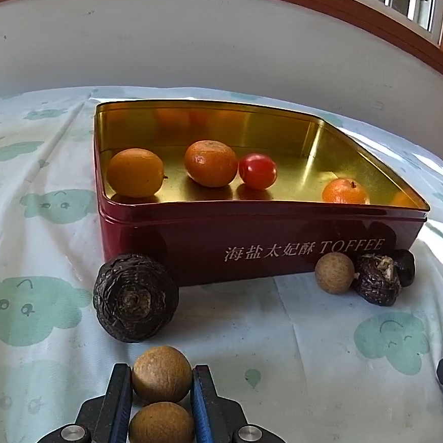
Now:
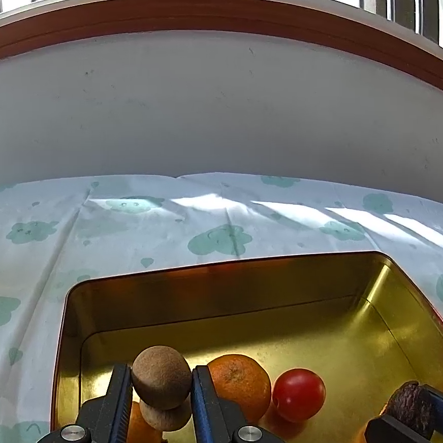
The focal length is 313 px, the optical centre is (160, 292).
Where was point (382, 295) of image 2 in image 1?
[321, 146]
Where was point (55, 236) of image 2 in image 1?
[66, 114]
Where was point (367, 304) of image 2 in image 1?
[311, 155]
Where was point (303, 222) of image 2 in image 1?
hidden
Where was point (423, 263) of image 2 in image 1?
hidden
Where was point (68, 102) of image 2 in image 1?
[69, 35]
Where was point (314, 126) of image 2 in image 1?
[277, 64]
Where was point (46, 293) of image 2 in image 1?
[64, 138]
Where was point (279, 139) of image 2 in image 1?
[246, 73]
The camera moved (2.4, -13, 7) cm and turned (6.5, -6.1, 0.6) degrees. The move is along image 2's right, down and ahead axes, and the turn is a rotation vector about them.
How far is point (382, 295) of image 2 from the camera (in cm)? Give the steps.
Same point in image 1: (321, 146)
Lens distortion: too large to triangulate
Estimated depth ≈ 20.4 cm
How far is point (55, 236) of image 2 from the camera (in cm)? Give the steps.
Same point in image 1: (66, 114)
Lens distortion: too large to triangulate
Estimated depth ≈ 31.1 cm
